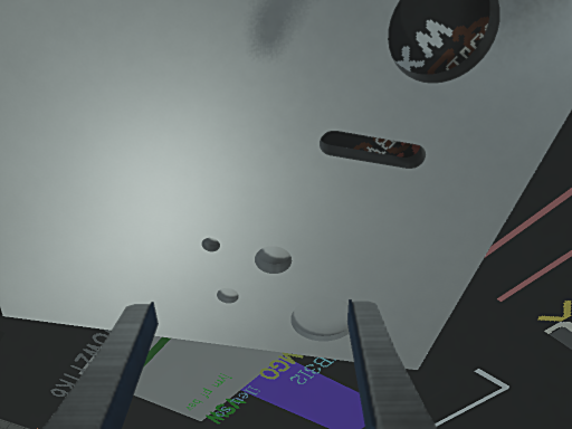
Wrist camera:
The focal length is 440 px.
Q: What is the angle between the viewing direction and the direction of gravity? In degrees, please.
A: 36°.
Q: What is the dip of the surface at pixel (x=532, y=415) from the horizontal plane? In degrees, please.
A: 0°.
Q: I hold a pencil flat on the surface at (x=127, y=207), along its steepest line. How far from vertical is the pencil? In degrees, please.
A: 90°.
